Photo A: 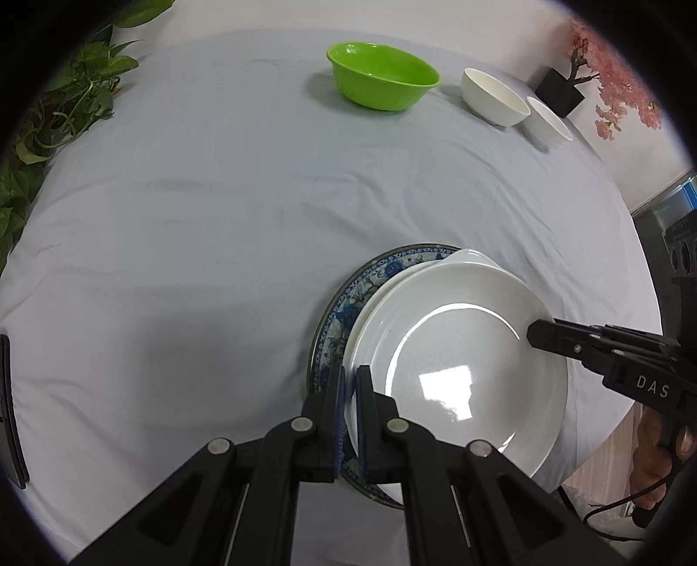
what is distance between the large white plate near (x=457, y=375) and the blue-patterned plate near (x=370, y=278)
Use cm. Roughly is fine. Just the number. 8
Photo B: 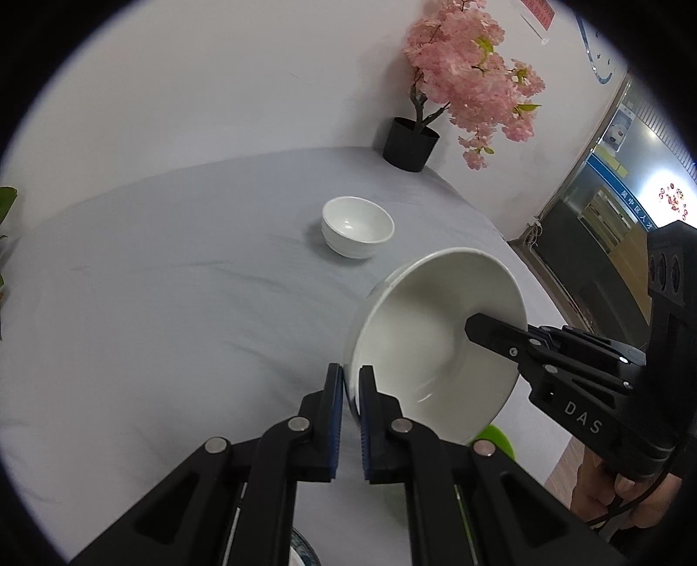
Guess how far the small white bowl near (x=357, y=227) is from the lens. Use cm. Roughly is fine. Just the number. 39
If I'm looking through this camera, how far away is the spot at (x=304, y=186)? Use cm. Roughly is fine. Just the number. 45
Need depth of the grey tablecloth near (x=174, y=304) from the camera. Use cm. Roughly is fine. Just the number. 26
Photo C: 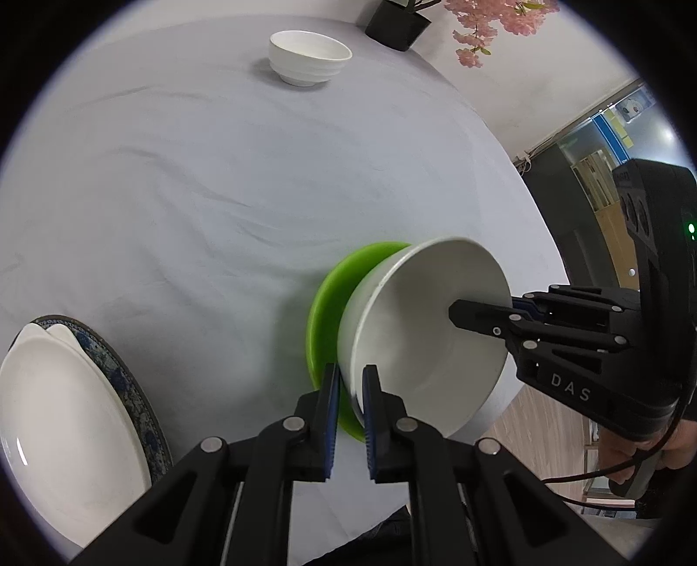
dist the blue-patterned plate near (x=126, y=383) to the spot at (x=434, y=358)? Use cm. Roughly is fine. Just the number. 20
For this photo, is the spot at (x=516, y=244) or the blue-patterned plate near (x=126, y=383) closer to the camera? blue-patterned plate near (x=126, y=383)
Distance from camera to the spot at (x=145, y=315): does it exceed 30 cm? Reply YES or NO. NO
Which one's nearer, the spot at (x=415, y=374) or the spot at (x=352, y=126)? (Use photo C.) spot at (x=415, y=374)
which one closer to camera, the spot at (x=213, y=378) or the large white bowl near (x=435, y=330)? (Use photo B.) large white bowl near (x=435, y=330)
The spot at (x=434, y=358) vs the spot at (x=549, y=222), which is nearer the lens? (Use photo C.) spot at (x=434, y=358)
